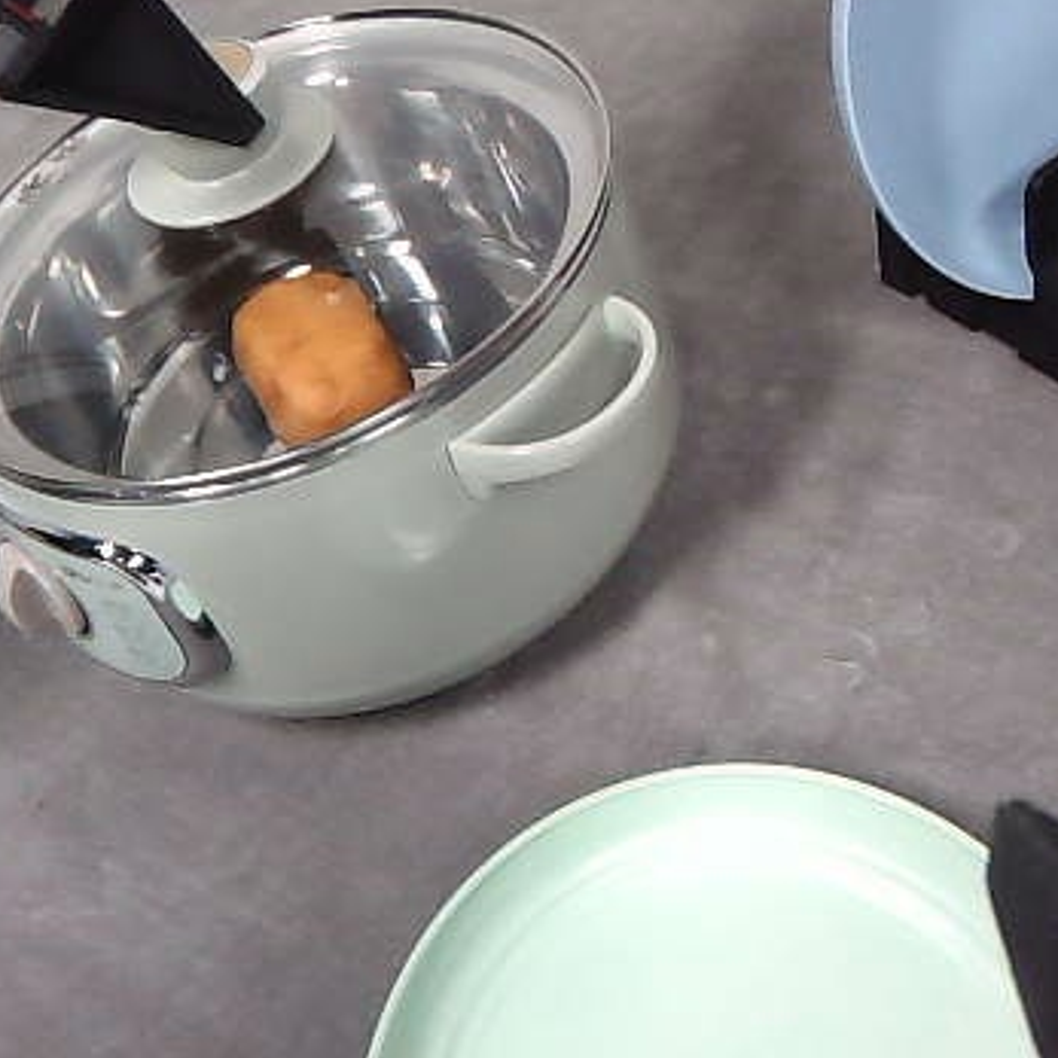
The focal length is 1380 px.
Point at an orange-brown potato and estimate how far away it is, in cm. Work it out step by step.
Pixel: (318, 358)
Endpoints: (250, 386), (377, 319)
Size in the image = sqrt((377 - 250)**2 + (386 - 319)**2) = 144 px
True size ~ 5.1 cm
Distance = focal length * true size / size in the image = 1380 * 5.1 / 144 = 48.9 cm
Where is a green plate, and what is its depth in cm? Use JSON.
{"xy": [711, 1019], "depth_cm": 38.4}
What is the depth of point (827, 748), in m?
0.44
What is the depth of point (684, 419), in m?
0.54
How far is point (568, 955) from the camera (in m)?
0.40
